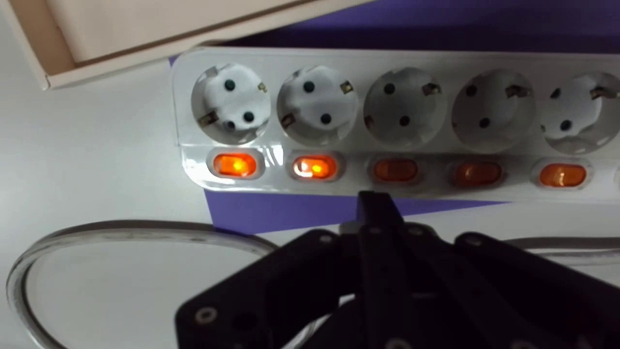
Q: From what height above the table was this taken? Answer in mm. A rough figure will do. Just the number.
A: 211
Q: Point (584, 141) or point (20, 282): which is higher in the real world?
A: point (584, 141)
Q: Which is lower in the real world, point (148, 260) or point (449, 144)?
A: point (148, 260)
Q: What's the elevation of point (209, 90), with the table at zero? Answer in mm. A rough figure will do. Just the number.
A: 22
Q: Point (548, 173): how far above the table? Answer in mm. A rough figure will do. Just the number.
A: 38
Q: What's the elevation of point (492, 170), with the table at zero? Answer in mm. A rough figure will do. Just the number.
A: 38
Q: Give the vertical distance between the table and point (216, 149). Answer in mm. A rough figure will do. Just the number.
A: 36
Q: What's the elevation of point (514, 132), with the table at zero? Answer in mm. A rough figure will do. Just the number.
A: 32
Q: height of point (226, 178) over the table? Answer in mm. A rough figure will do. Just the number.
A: 36
